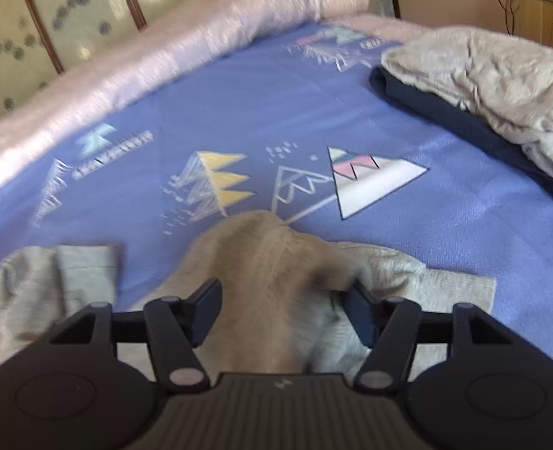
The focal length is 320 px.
Operator: Does the point at (163, 212) appear closer to the camera than the point at (19, 229) in this picture? Yes or no?
Robot: yes
Operator: Of the point at (504, 26) and the point at (75, 34), which sits deeper in the scene?
Robot: point at (75, 34)
Operator: how much deeper in the frame is the point at (59, 45) than the point at (477, 44)
Answer in inches. Number only.
Robot: 47
Operator: Check whether the distance from the camera to the point at (478, 19) is below 20 inches. Yes or no?
Robot: no
Operator: The point at (504, 26) is how far from the point at (59, 45)? Answer in inches. Number only.
Robot: 101
